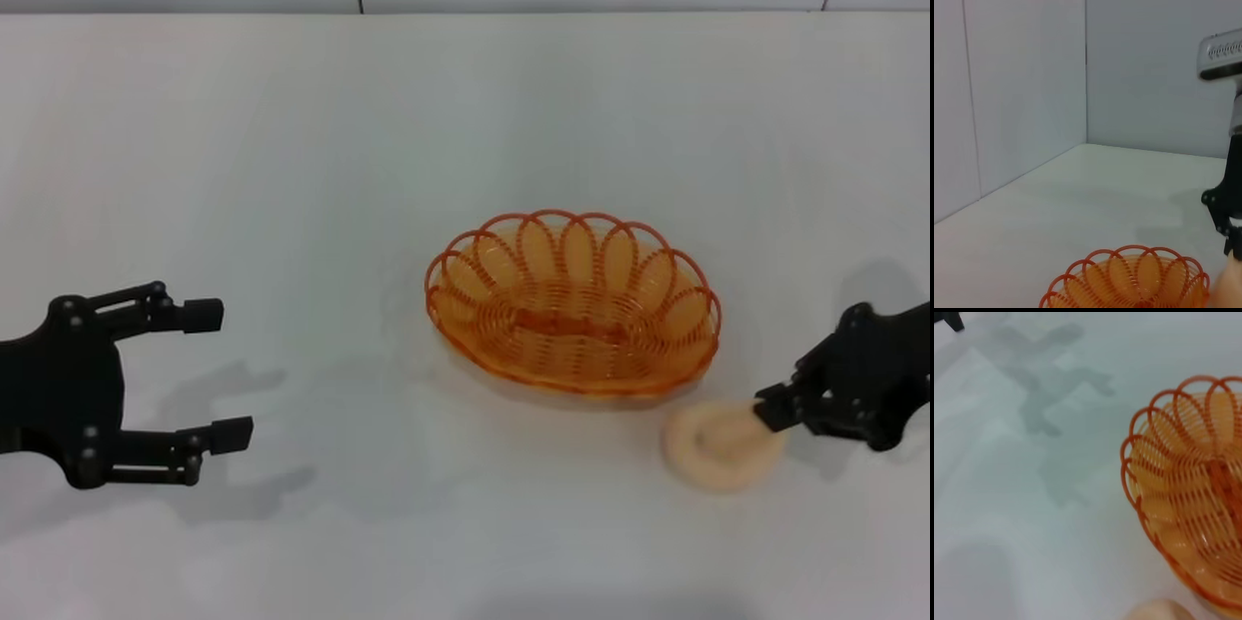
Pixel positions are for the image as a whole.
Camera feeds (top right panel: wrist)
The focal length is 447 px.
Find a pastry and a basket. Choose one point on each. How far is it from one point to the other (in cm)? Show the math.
Pastry: at (1240, 293), depth ≈ 42.3 cm
Basket: at (1124, 303), depth ≈ 43.1 cm
Gap in the image plane ≈ 10.9 cm
Depth gap = 43.1 - 42.3 = 0.8 cm
Distance = √(gap in the image plane² + depth gap²) = √(10.9² + 0.8²) = 10.9 cm
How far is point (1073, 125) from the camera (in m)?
0.966
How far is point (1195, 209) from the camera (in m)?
0.697
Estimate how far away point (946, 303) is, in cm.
45.3
